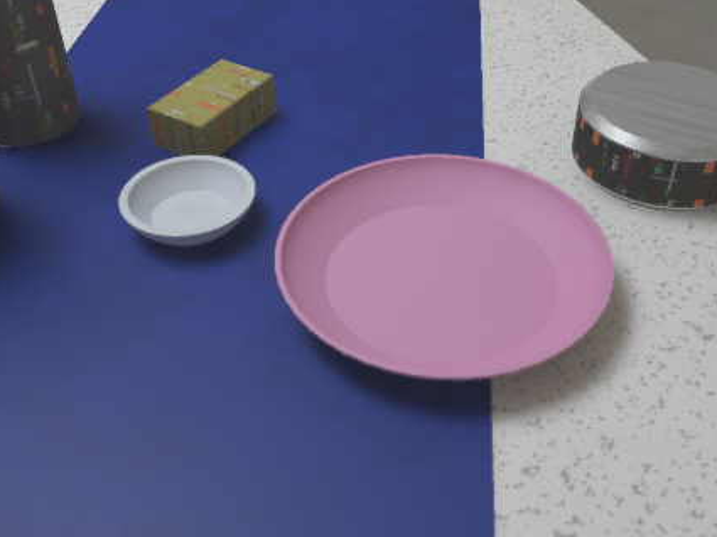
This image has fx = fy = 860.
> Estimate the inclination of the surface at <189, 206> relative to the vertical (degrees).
Approx. 90°.
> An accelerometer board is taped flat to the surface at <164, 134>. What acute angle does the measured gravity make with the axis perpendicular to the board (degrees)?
Approx. 90°.
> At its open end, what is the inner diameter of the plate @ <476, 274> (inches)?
Approx. 5in.
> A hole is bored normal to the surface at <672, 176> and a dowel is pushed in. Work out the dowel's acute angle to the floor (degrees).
Approx. 0°.
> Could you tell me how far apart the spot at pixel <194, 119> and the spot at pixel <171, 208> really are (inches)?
Approx. 2in.
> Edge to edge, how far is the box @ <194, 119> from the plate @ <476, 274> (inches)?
Approx. 3in.
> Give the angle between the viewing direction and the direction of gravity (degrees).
Approx. 48°.
